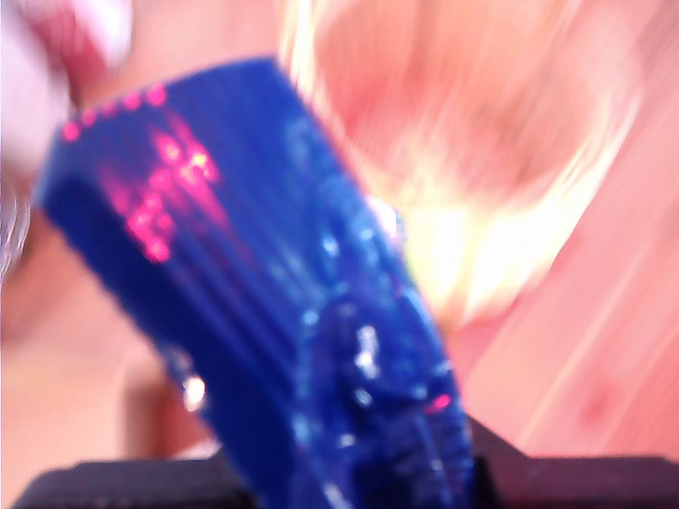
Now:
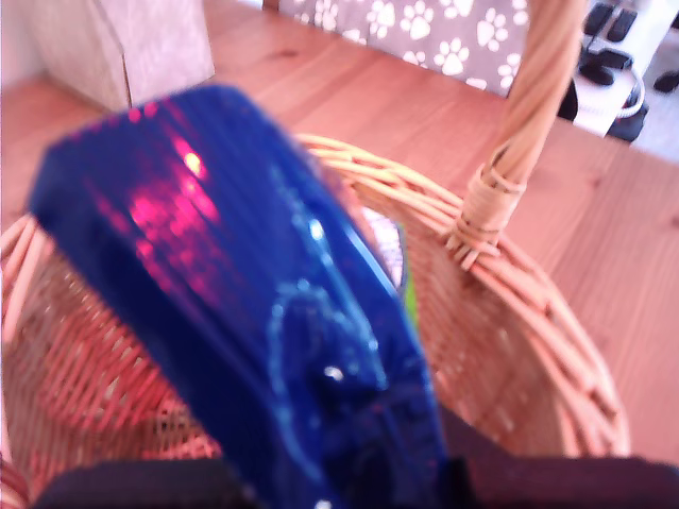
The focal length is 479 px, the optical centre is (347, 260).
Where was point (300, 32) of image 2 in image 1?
out of view
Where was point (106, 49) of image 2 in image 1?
out of view
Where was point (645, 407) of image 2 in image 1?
[628, 216]
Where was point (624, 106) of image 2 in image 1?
out of view
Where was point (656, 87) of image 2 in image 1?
out of view
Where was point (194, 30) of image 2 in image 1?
out of view
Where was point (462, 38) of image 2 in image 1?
out of view
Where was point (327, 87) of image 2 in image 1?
out of view
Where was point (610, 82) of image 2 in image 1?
out of view
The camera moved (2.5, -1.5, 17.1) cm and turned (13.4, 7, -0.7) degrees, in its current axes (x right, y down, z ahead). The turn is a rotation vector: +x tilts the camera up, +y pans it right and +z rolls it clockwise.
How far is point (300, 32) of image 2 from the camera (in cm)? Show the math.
Same point in image 1: out of view, so can't triangulate
Estimated depth ~ 50.7 cm
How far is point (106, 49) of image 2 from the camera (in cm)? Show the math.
Same point in image 1: out of view, so can't triangulate
Estimated depth ~ 34.8 cm
